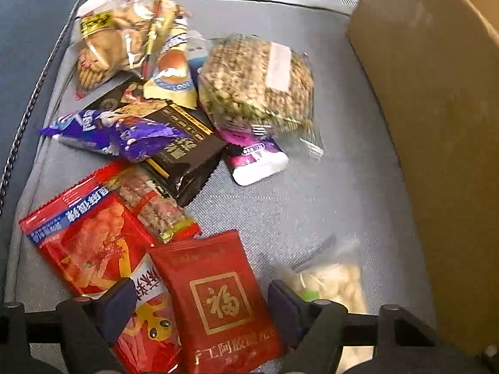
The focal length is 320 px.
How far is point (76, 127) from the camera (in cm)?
19.5
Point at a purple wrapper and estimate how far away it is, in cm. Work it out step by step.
Location: (106, 132)
Endpoints: (107, 154), (118, 113)
Size in the image = √((118 - 107)² + (154 - 113)²) = 42 px
Physical size ≈ 2.6 cm
Distance = focal length · physical size / size in the image = 320 · 2.6 / 42 = 19.8 cm
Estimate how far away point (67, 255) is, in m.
0.17
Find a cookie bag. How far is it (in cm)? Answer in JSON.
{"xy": [254, 83], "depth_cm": 19.7}
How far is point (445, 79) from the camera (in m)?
0.14
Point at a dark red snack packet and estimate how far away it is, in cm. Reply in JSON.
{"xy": [228, 332], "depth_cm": 14.5}
